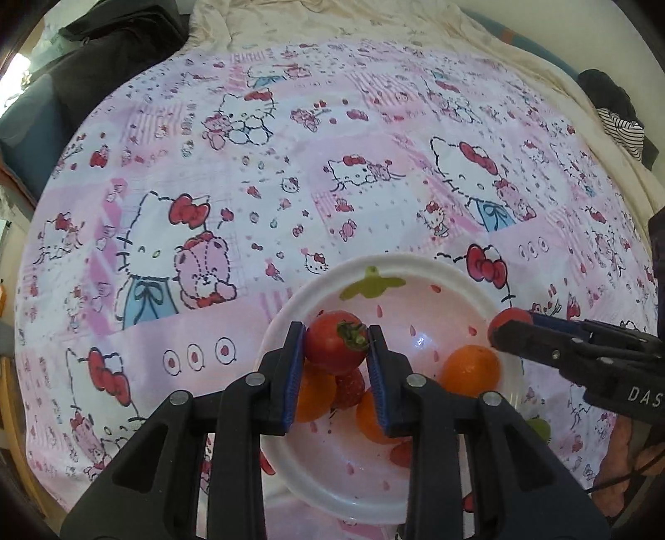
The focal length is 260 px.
Between the spot at pixel x=150, y=329 and the spot at pixel x=353, y=214, the lens is nearest to the spot at pixel x=150, y=329.
In the real scene, the spot at pixel x=343, y=425 and the spot at pixel x=454, y=72 are separated by 69 cm, point to point.
The spot at pixel x=343, y=425 sits 15 cm from the camera.
The picture puts the spot at pixel x=454, y=72 at a depth of 42 cm.
The spot at pixel x=354, y=435 has a depth from the camera of 15 cm.
The distance between the camera and the spot at pixel x=249, y=63 comes out to 37 cm.
